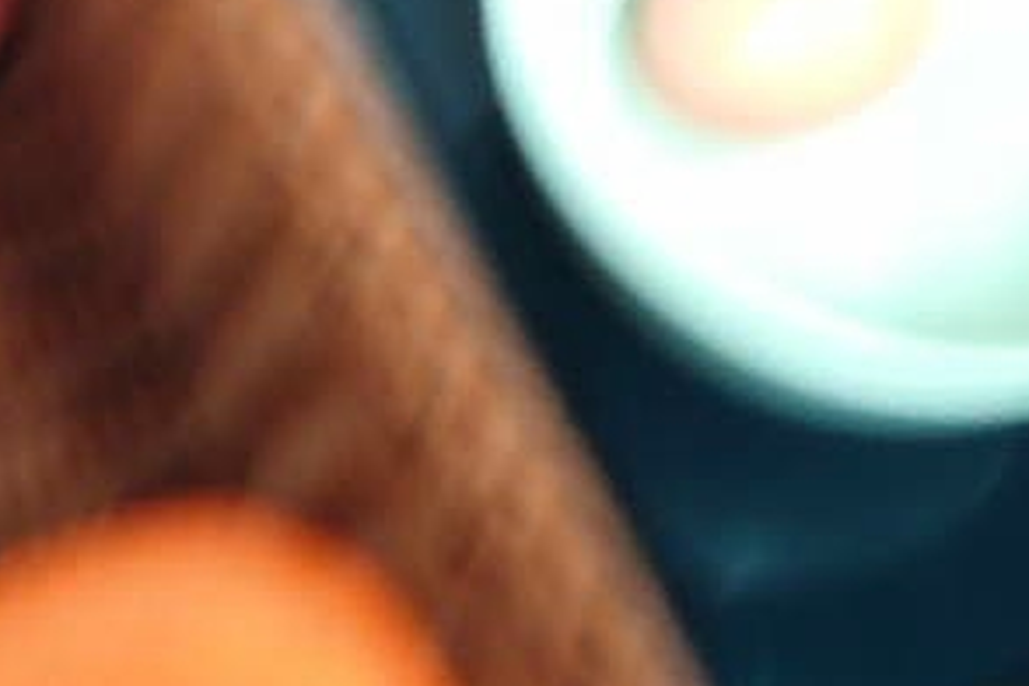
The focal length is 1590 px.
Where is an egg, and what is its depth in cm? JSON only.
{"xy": [785, 8], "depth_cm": 28.8}
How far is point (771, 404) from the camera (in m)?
0.29
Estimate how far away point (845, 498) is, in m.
0.29
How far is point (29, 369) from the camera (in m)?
0.26
